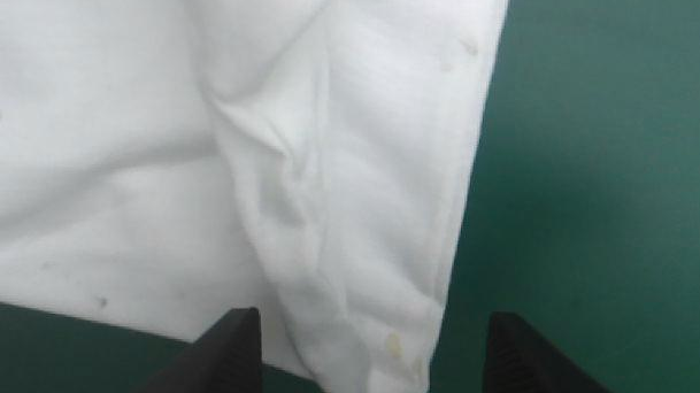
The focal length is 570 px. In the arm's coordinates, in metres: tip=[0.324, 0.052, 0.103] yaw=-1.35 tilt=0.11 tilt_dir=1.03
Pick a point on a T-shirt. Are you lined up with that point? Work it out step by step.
T-shirt: pixel (368, 368)
Where the gripper would land: (377, 311)
Error right in the image ≈ -0.002 m
Error up in the image ≈ -0.013 m
Image right, in the arm's axes = (cos(yaw), sin(yaw)) = (cos(-1.35), sin(-1.35)) = (0.219, -0.976)
Image up, in the arm's axes = (-sin(yaw), cos(yaw)) = (0.976, 0.219)
Move = error right × image right + error up × image up = -0.002 × (0.219, -0.976) + (-0.013) × (0.976, 0.219) = (-0.013, -0.001) m
Target = tip + move = (0.324, 0.052) + (-0.013, -0.001) = (0.311, 0.051) m
Distance to move = √((-0.013)² + (-0.001)²) = 0.013 m
Lined up (within 0.02 m)? 0.013 < 0.02, so yes
